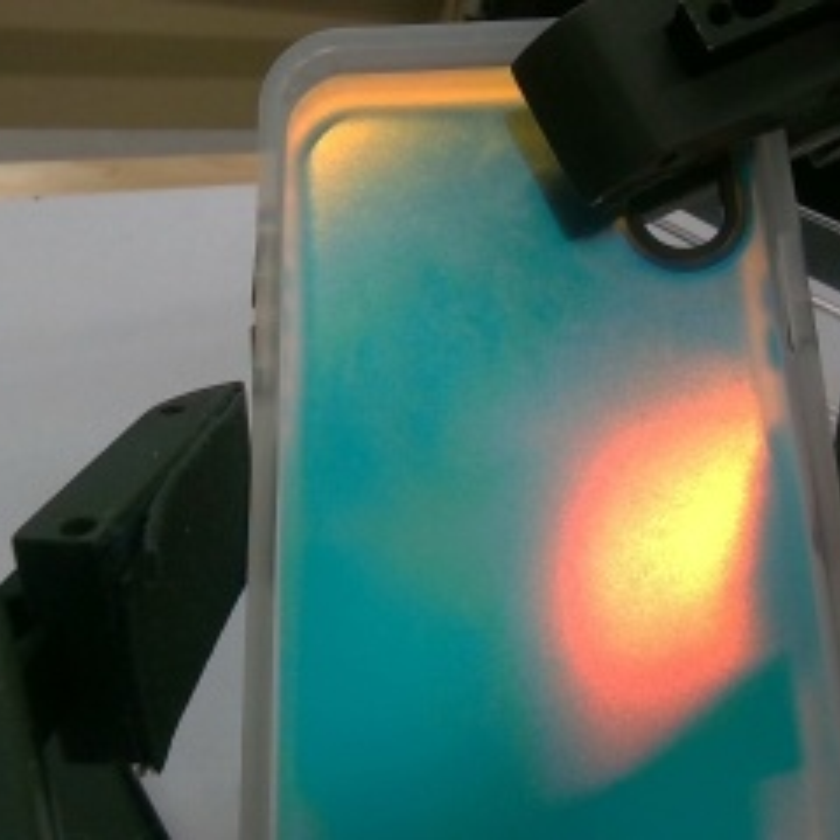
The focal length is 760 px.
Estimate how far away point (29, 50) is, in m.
1.19
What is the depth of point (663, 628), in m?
0.08
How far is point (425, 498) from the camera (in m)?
0.09
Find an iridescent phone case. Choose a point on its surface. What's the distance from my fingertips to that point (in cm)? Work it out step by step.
Where the fingertips would meet: pixel (531, 463), depth ≈ 11.2 cm
Iridescent phone case: pixel (558, 663), depth ≈ 8.1 cm
Ahead = object depth - fingertip depth = 8.1 - 11.2 = -3.1 cm
Right of the fingertips ≈ 0.0 cm
Down from the fingertips ≈ 2.0 cm
Distance = √(ahead² + right² + down²) = √((-3.1)² + 0.0² + 2.0²) = 3.7 cm
